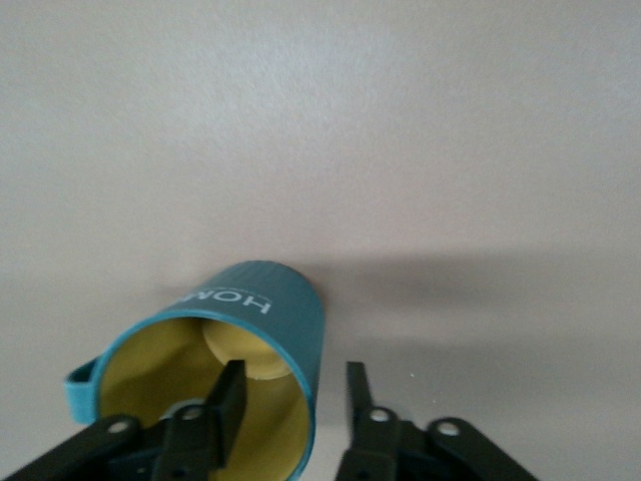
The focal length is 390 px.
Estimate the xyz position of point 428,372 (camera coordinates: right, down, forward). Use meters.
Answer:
(0.062, 0.077, 0.229)

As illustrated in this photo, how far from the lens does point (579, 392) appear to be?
22.3 centimetres

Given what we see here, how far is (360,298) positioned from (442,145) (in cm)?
9.6

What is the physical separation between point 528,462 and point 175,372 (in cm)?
21.3

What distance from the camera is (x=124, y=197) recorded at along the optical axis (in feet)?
0.751

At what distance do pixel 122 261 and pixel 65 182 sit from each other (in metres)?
0.057

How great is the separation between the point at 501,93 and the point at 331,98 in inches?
3.53

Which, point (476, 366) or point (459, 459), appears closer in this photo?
point (459, 459)

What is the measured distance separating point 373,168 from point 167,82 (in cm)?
12.5

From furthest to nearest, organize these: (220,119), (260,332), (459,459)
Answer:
1. (220,119)
2. (260,332)
3. (459,459)

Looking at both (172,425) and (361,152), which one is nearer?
(172,425)

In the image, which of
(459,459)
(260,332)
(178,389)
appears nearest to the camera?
(459,459)

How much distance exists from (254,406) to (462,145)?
0.588ft

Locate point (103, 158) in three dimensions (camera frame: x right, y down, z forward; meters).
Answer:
(-0.129, -0.049, 0.226)

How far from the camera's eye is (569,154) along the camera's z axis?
204 mm

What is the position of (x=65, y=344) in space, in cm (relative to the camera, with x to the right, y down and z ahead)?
(-16.6, 6.6, 24.7)

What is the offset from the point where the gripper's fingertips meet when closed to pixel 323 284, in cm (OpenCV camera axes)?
(1.1, -3.5, 6.3)

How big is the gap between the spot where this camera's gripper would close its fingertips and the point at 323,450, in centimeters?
10.7

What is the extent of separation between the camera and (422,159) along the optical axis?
21.1 centimetres

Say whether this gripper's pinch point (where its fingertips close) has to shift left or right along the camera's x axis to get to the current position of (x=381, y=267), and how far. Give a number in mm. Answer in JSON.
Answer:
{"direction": "right", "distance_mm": 44}

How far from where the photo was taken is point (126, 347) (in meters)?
0.157

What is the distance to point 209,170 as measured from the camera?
222 millimetres

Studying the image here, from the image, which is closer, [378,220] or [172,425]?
[172,425]

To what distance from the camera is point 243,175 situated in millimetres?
221

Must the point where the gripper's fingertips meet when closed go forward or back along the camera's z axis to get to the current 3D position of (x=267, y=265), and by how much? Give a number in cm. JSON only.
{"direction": "forward", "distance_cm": 5.5}

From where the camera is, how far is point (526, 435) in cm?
22.9

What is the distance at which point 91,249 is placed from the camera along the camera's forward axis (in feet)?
0.774
